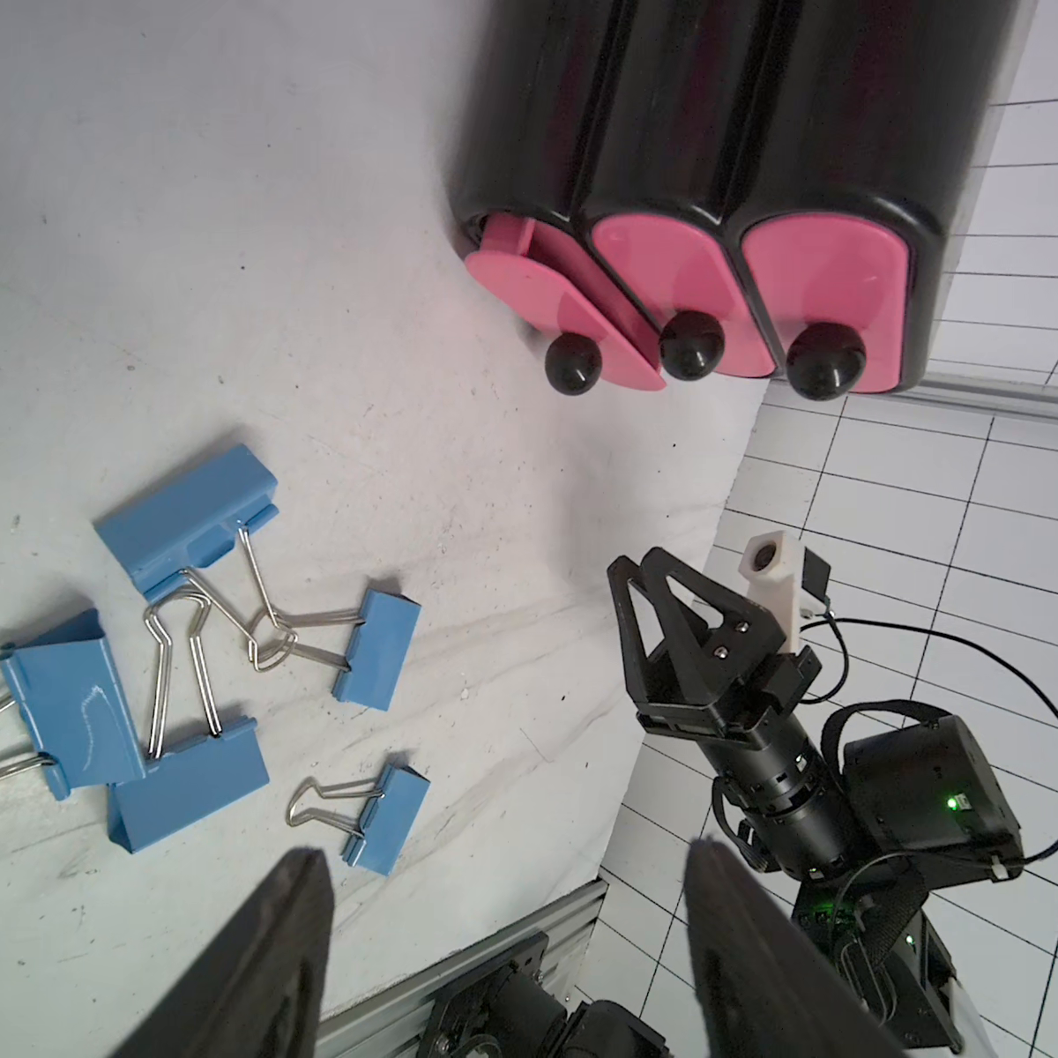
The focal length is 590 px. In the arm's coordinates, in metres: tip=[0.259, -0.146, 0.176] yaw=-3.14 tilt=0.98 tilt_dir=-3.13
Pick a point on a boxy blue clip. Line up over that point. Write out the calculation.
Boxy blue clip: pixel (383, 828)
Spot straight below the gripper: (45, 574)
Offset right in the picture ≈ 0.105 m
Offset up in the picture ≈ -0.200 m
Picture right, in the arm's axes = (cos(yaw), sin(yaw)) = (cos(-3.14), sin(-3.14)) = (-1.000, -0.002)
Picture up, in the arm's axes = (-sin(yaw), cos(yaw)) = (0.002, -1.000)
Move = offset right * picture right + offset up * picture up = 0.105 * (-1.000, -0.002) + (-0.200) * (0.002, -1.000) = (-0.105, 0.200) m
Target = tip + move = (0.259, -0.146) + (-0.105, 0.200) = (0.154, 0.054) m
Distance to move = sqrt((-0.105)^2 + 0.200^2) = 0.226 m
Lined up before moving (within 0.02 m)? 0.226 >= 0.02, so no
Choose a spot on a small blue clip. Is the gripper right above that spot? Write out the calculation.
Small blue clip: pixel (171, 534)
Spot straight below the gripper: (45, 574)
Offset right in the picture ≈ 0.032 m
Offset up in the picture ≈ 0.003 m
Picture right, in the arm's axes = (cos(yaw), sin(yaw)) = (cos(-3.14), sin(-3.14)) = (-1.000, -0.002)
Picture up, in the arm's axes = (-sin(yaw), cos(yaw)) = (0.002, -1.000)
Move = offset right * picture right + offset up * picture up = 0.032 * (-1.000, -0.002) + 0.003 * (0.002, -1.000) = (-0.032, -0.003) m
Target = tip + move = (0.259, -0.146) + (-0.032, -0.003) = (0.227, -0.149) m
Distance to move = sqrt((-0.032)^2 + (-0.003)^2) = 0.032 m
Lined up (within 0.02 m)? 0.032 >= 0.02, so no
